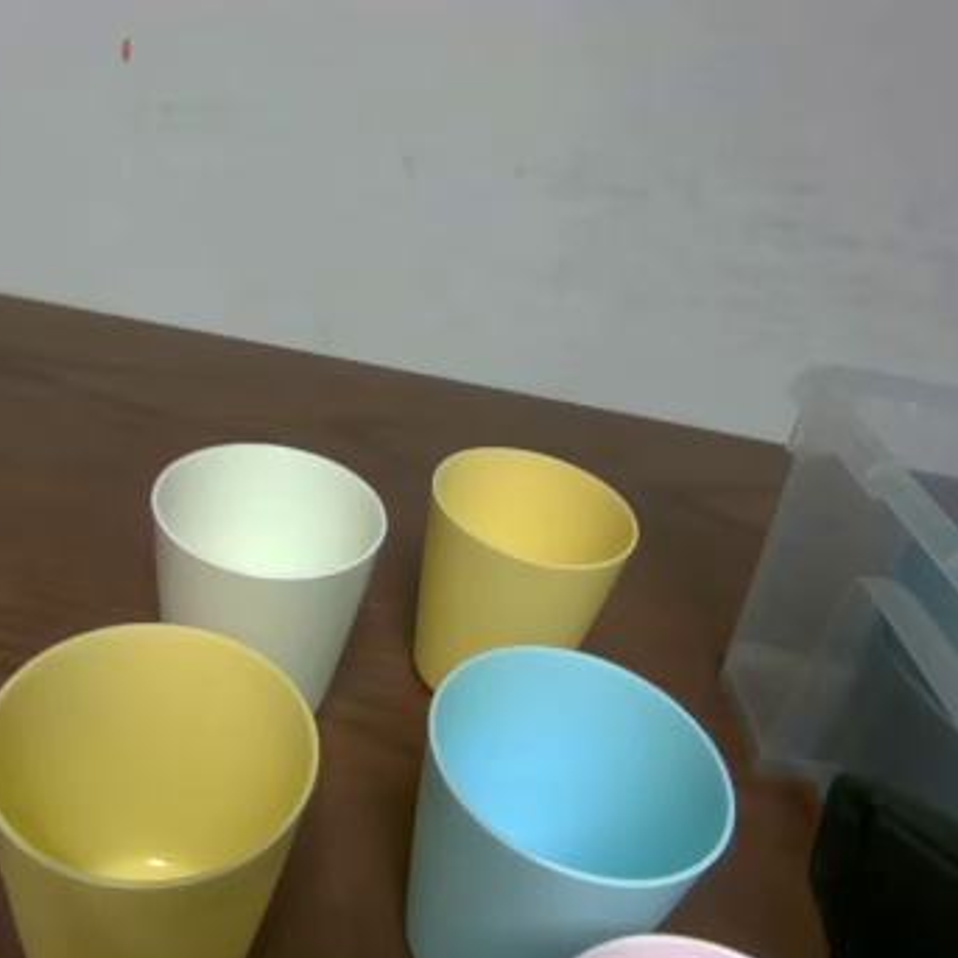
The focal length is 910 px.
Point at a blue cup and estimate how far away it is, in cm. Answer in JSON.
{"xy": [576, 797], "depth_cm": 27.1}
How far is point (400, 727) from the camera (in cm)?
33.9
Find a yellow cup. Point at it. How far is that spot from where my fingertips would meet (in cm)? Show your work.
Where the fingertips would meet: pixel (354, 825), depth ~ 9.5 cm
Yellow cup: pixel (534, 526), depth ~ 35.8 cm
Ahead = object depth - fingertip depth = 35.8 - 9.5 = 26.3 cm
Right of the fingertips ~ 6.8 cm
Down from the fingertips ~ -2.5 cm
Distance = sqrt(ahead**2 + right**2 + down**2) = sqrt(26.3**2 + 6.8**2 + (-2.5)**2) = 27.3 cm
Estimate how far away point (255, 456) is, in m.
0.328
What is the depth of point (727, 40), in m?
0.477
